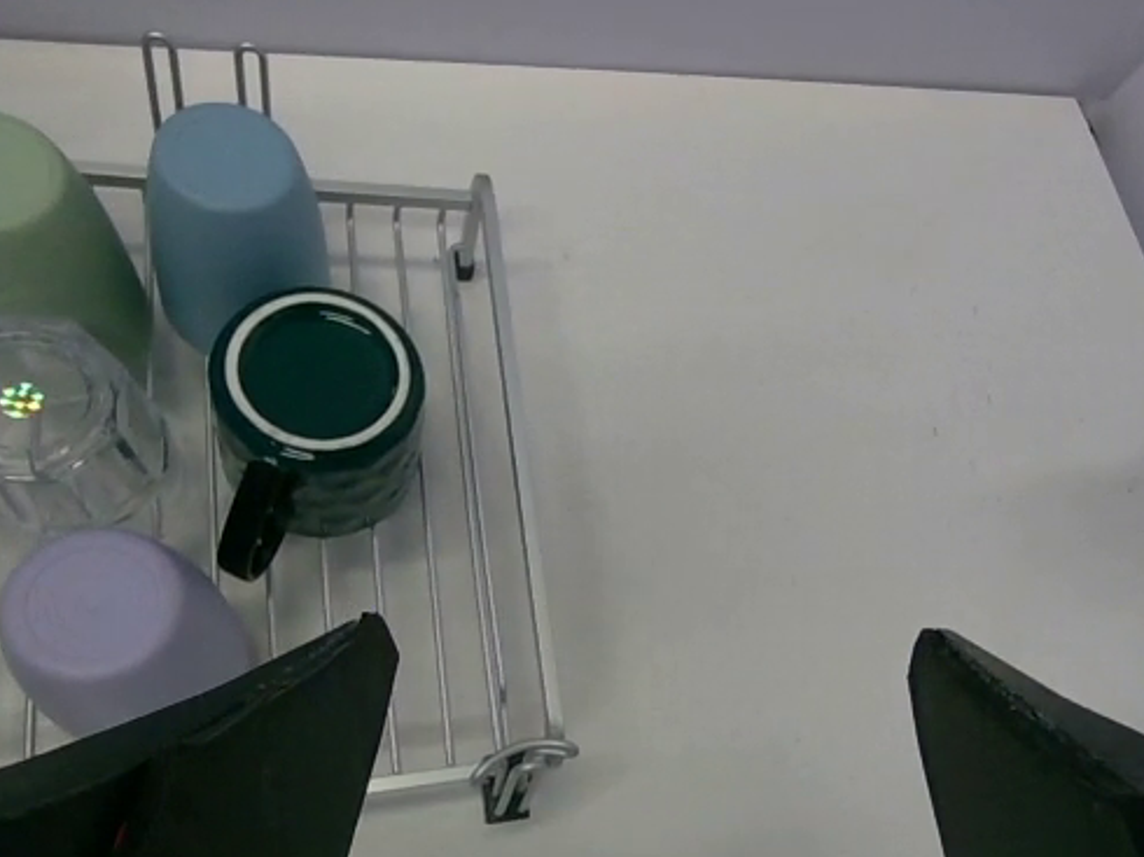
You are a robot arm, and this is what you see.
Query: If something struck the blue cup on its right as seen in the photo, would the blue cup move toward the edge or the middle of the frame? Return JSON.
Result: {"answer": "the edge"}
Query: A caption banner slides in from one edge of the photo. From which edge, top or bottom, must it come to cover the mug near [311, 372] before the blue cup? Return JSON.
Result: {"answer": "bottom"}
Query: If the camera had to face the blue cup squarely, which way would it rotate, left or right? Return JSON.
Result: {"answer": "left"}
